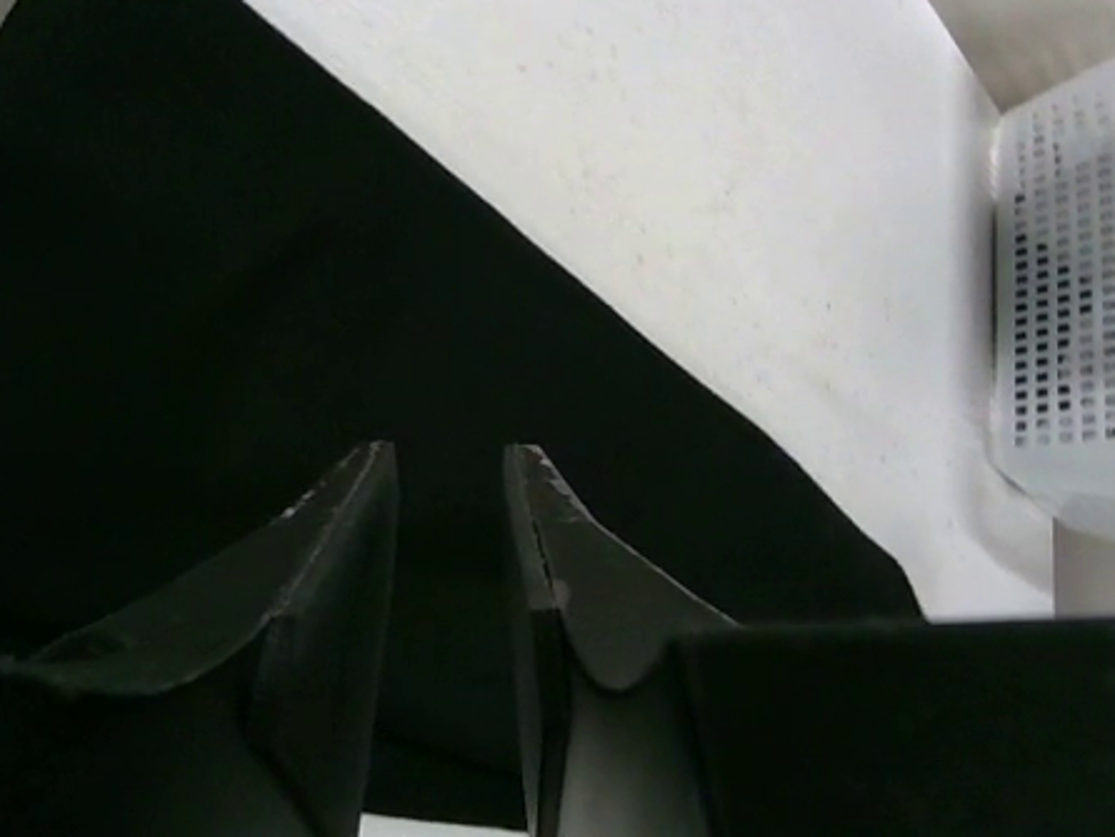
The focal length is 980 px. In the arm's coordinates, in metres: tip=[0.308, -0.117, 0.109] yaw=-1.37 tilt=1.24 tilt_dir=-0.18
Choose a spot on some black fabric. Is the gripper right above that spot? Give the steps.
Black fabric: at (156, 276)
Spot straight below the gripper: (140, 491)
Gap right in the picture ≈ 0.000 m
Gap up in the picture ≈ 0.049 m
Picture right, in the arm's axes = (cos(yaw), sin(yaw)) = (cos(-1.37), sin(-1.37)) = (0.199, -0.980)
Picture up, in the arm's axes = (-sin(yaw), cos(yaw)) = (0.980, 0.199)
Move = gap right × picture right + gap up × picture up = 0.000 × (0.199, -0.980) + 0.049 × (0.980, 0.199) = (0.048, 0.010) m
Goal = tip + move = (0.308, -0.117) + (0.048, 0.010) = (0.356, -0.107) m
Length of the move = √(0.048² + 0.010²) = 0.049 m
Lined up (within 0.02 m)? 0.049 ≥ 0.02, so no
